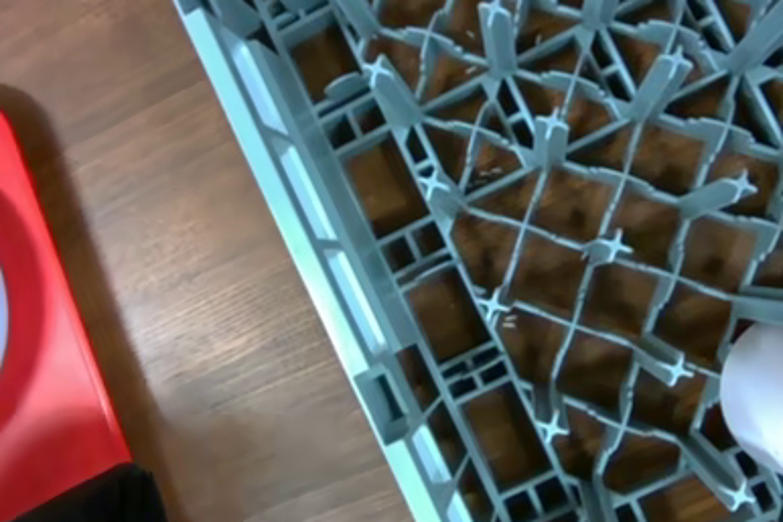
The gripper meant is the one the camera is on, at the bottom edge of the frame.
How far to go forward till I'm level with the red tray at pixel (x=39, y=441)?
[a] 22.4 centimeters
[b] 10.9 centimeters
a
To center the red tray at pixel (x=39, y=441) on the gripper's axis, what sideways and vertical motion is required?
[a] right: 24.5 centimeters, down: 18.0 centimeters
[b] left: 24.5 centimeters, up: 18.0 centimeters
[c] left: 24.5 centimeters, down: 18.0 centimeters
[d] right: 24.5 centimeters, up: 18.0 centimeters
c
